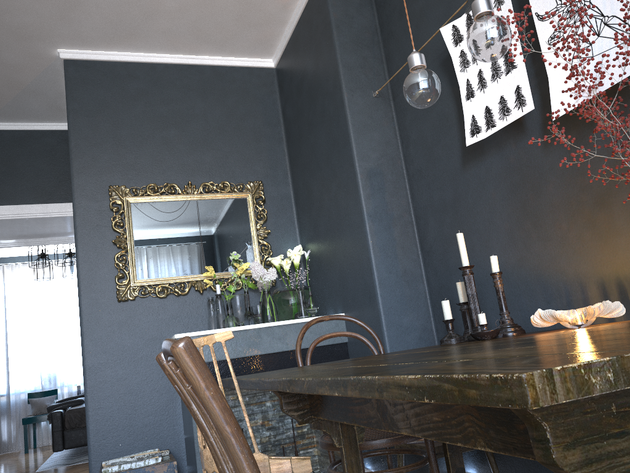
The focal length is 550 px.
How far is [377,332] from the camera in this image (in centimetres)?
288

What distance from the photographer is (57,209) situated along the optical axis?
14.8 feet

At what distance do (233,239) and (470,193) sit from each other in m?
1.80

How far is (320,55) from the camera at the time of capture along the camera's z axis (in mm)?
3348

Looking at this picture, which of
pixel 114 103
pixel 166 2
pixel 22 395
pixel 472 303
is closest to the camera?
pixel 472 303

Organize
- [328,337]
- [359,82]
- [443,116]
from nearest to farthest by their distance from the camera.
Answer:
[328,337] → [443,116] → [359,82]

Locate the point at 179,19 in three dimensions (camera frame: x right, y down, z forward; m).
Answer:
(-0.88, -1.47, 3.55)

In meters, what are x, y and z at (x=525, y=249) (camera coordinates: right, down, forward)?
(0.86, 0.02, 2.22)

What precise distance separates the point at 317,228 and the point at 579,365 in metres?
3.15

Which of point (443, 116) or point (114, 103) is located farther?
point (114, 103)

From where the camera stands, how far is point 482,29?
4.46ft

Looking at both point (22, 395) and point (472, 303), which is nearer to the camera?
point (472, 303)

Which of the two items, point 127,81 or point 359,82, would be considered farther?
point 127,81

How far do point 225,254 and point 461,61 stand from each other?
6.70 ft

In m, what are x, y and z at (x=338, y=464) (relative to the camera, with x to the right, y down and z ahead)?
(0.09, 0.86, 2.14)

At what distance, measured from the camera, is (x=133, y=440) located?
10.9 feet

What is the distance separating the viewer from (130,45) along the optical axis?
3756mm

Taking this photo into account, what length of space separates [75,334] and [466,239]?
7986 mm

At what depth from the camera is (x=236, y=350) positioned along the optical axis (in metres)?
3.03

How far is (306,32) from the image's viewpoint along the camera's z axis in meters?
3.55

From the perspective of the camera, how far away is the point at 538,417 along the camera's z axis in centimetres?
66

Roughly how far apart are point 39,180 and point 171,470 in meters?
2.90

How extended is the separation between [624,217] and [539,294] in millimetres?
494
